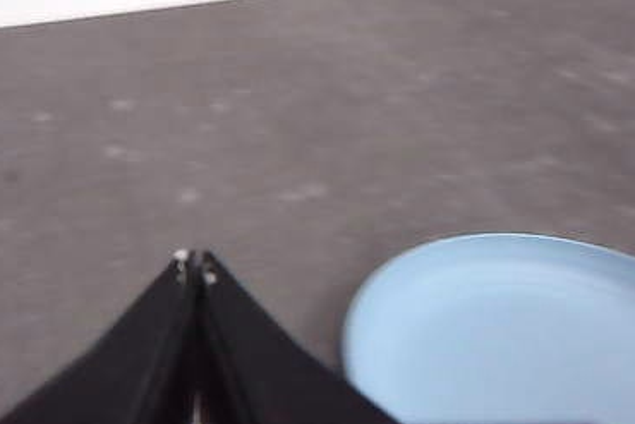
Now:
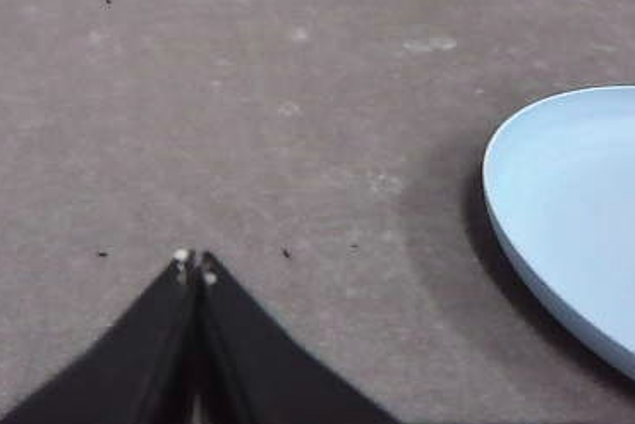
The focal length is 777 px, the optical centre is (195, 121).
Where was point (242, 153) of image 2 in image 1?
hidden
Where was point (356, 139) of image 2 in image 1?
hidden
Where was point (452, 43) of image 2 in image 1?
[321, 189]
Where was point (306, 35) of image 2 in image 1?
[195, 195]
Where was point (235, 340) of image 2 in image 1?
on the gripper
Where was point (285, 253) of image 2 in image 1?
out of view
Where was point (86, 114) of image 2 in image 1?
[2, 318]
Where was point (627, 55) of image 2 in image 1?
[467, 183]
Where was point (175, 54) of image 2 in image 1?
[79, 234]
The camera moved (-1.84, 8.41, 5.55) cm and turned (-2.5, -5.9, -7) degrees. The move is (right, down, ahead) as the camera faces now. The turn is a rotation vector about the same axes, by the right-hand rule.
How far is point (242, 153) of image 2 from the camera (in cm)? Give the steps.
In image 1: hidden, so can't triangulate
Depth by eye ≈ 37.0 cm
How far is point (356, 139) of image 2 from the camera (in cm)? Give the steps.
In image 1: hidden, so can't triangulate
Depth by eye ≈ 38.2 cm
